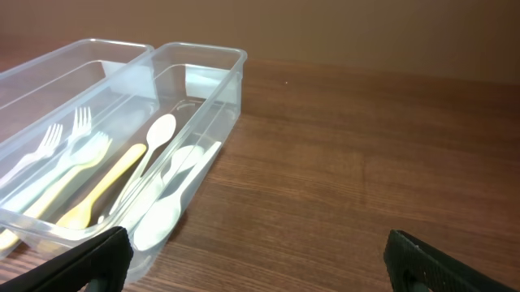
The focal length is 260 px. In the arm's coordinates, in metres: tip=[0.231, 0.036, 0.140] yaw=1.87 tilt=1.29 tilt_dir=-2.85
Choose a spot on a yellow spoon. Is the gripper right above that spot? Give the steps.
Yellow spoon: at (75, 220)
Spot straight below the gripper: below the picture
Gap right in the picture ≈ -0.181 m
Gap up in the picture ≈ 0.100 m
Picture right, in the arm's axes = (cos(yaw), sin(yaw)) = (cos(1.87), sin(1.87)) = (-0.295, 0.956)
Picture up, in the arm's axes = (-sin(yaw), cos(yaw)) = (-0.956, -0.295)
Move = gap right × picture right + gap up × picture up = -0.181 × (-0.295, 0.956) + 0.100 × (-0.956, -0.295) = (-0.042, -0.203) m
Goal = tip + move = (0.231, 0.036) + (-0.042, -0.203) = (0.189, -0.167) m
Distance to move = √((-0.042)² + (-0.203)²) = 0.207 m
Lined up (within 0.02 m)? 0.207 ≥ 0.02, so no
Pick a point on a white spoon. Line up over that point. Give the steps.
White spoon: at (158, 223)
Spot straight below the gripper: below the picture
Gap right in the picture ≈ -0.095 m
Gap up in the picture ≈ 0.098 m
Picture right, in the arm's axes = (cos(yaw), sin(yaw)) = (cos(1.87), sin(1.87)) = (-0.295, 0.956)
Picture up, in the arm's axes = (-sin(yaw), cos(yaw)) = (-0.956, -0.295)
Move = gap right × picture right + gap up × picture up = -0.095 × (-0.295, 0.956) + 0.098 × (-0.956, -0.295) = (-0.066, -0.120) m
Goal = tip + move = (0.231, 0.036) + (-0.066, -0.120) = (0.165, -0.084) m
Distance to move = √((-0.066)² + (-0.120)²) = 0.137 m
Lined up to begin with (within 0.02 m)? 0.137 ≥ 0.02, so no
